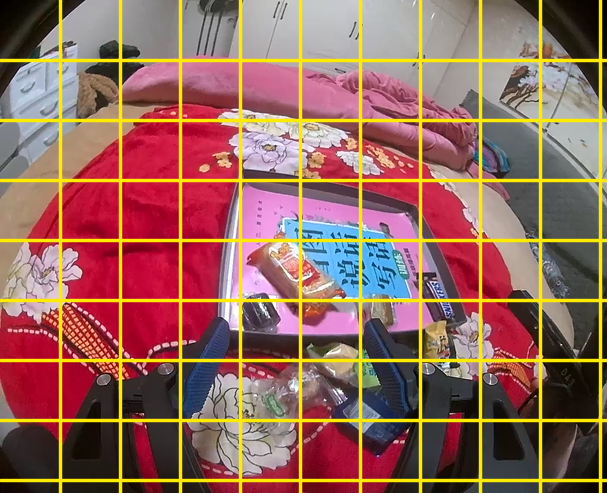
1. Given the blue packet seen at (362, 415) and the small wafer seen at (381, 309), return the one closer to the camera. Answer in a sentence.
Looking at the blue packet seen at (362, 415) and the small wafer seen at (381, 309), the camera sits closer to the blue packet.
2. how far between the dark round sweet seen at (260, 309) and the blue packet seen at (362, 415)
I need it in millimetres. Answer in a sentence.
The direct distance between the dark round sweet seen at (260, 309) and the blue packet seen at (362, 415) works out to 130 mm.
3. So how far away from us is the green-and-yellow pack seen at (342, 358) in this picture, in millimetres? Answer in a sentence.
From the lens, the green-and-yellow pack seen at (342, 358) is about 185 mm away.
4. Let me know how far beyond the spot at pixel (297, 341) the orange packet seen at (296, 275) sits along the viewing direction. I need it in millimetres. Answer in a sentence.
The depth of the orange packet seen at (296, 275) exceeds that of the spot at pixel (297, 341) by 36 mm.
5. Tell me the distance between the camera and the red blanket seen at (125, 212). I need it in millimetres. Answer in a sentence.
The distance from the camera to the red blanket seen at (125, 212) is 233 mm.
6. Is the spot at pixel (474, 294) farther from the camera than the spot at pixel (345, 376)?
Yes.
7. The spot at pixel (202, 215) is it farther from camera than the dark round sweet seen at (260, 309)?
Yes.
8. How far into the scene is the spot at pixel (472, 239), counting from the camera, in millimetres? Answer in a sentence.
The spot at pixel (472, 239) is at a depth of 422 mm.
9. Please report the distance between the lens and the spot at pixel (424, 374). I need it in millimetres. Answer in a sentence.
The distance between the lens and the spot at pixel (424, 374) is 69 mm.
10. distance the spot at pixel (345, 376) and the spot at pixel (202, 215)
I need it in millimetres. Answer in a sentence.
The actual distance between the spot at pixel (345, 376) and the spot at pixel (202, 215) is close to 235 mm.
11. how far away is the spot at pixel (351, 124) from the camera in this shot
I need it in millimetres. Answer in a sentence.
The spot at pixel (351, 124) lies at roughly 601 mm from the camera.
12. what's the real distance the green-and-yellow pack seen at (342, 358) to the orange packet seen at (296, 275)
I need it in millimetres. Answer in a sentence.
The actual distance between the green-and-yellow pack seen at (342, 358) and the orange packet seen at (296, 275) is close to 90 mm.
